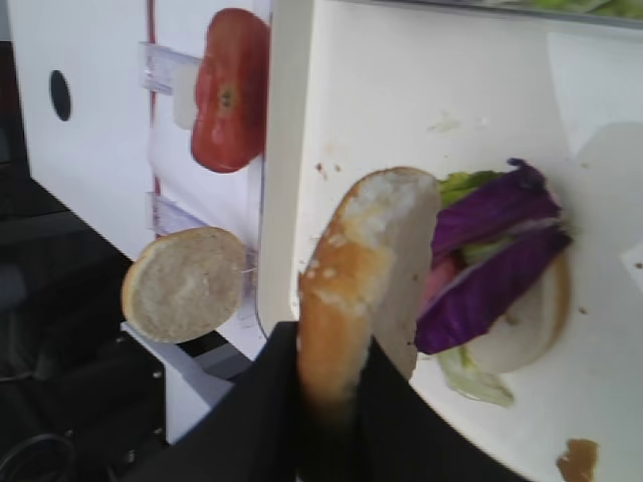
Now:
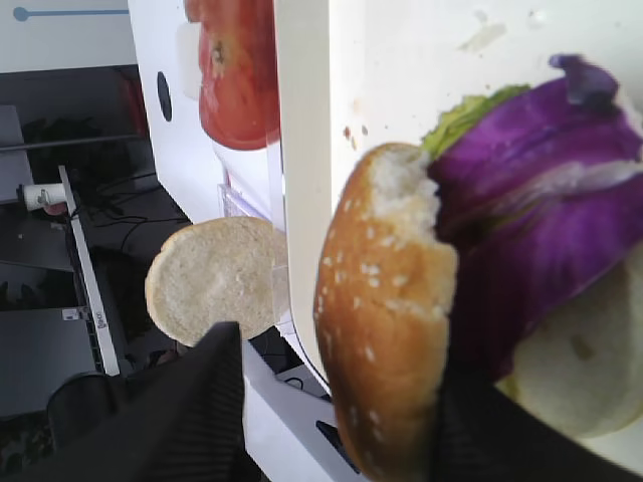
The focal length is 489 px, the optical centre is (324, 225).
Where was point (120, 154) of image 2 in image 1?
out of view
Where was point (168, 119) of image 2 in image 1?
[63, 119]
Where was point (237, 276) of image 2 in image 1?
[204, 279]
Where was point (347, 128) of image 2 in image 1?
[319, 164]
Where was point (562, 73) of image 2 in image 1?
[515, 168]
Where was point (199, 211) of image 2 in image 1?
[106, 213]
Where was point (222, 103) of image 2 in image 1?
[224, 139]
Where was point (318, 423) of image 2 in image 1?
hidden
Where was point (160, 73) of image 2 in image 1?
[56, 72]
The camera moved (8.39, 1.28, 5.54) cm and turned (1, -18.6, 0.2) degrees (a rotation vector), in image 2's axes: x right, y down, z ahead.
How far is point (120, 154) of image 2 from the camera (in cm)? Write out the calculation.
Match in image 1: out of view, so can't triangulate
Depth by eye ≈ 252.8 cm
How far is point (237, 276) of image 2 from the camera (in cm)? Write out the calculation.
Match in image 1: (204, 279)
Lens distortion: small
With the camera's turn undone = (204, 279) rotated by (-1, 18.6, -0.2) degrees = (365, 286)
Disparity in x = 365 - 237 = 128 px
Pixels from centre = 365 - 324 = 41 px
Depth = (focal length × move right - pixels from centre × move ahead) / disparity = (489 × 8.39 - 41 × 5.54) / 128 = (4102.71 - 227.14) / 128 = 3875.57 / 128 = 30.3 cm
